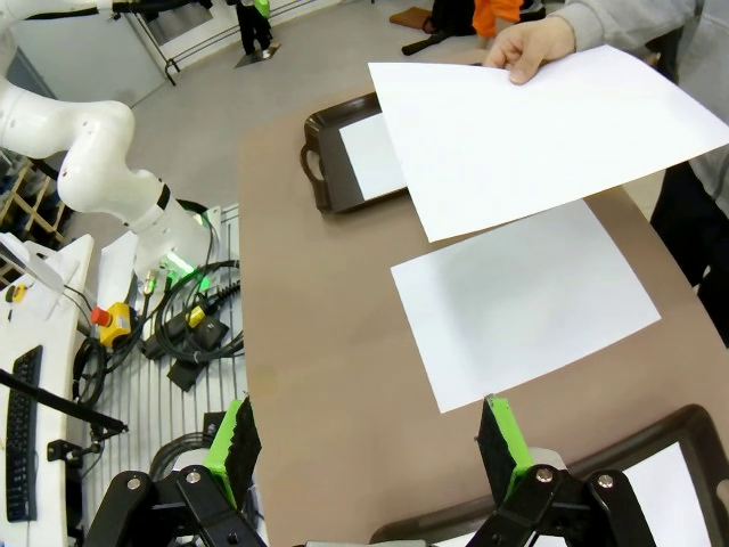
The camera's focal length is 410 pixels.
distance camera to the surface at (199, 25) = 126.9 in
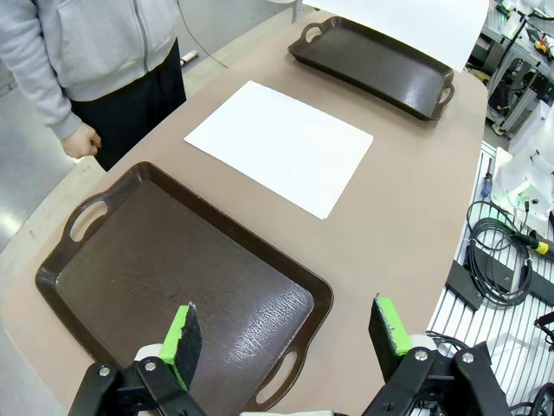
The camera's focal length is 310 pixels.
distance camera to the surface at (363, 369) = 15.1 in
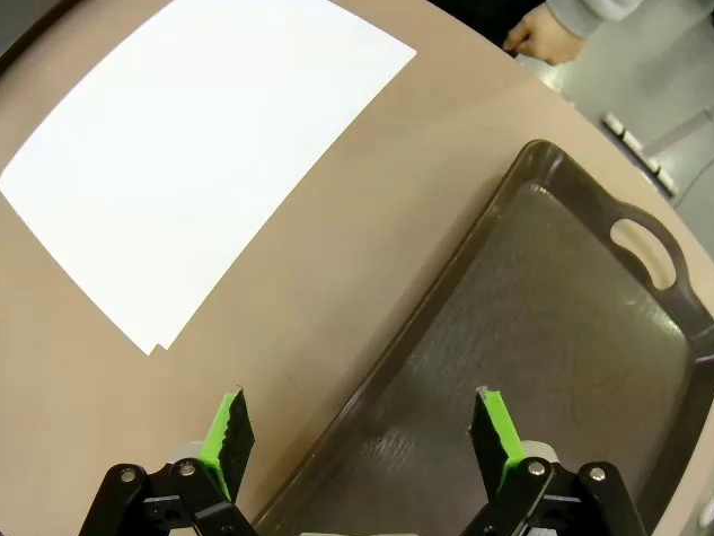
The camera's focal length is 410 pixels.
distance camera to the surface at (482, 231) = 10.1 in
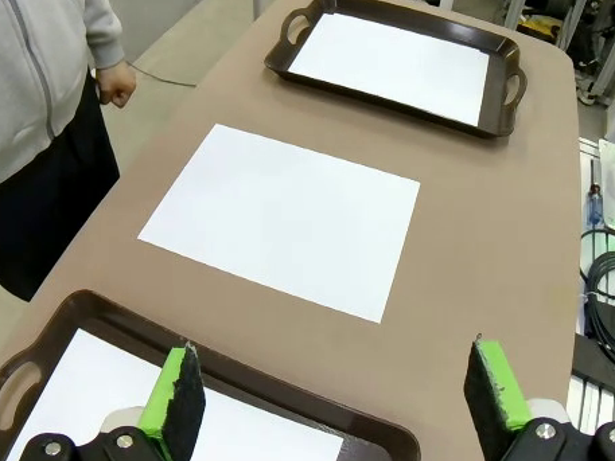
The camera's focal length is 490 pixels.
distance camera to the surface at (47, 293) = 19.8 in
